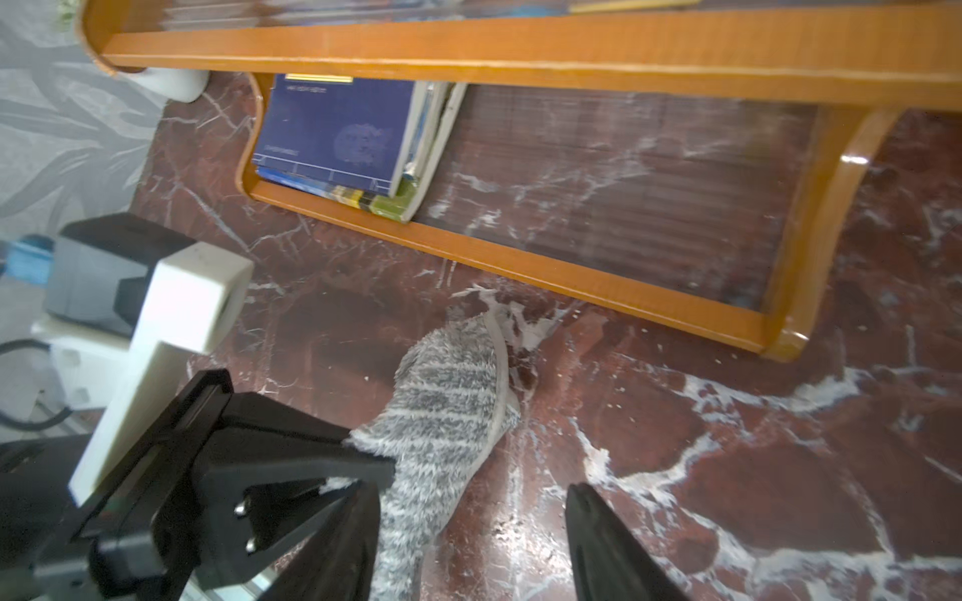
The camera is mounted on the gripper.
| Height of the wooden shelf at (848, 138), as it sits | 5.6 cm |
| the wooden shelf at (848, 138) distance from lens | 16.8 cm |
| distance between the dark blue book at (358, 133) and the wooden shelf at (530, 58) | 22.8 cm |
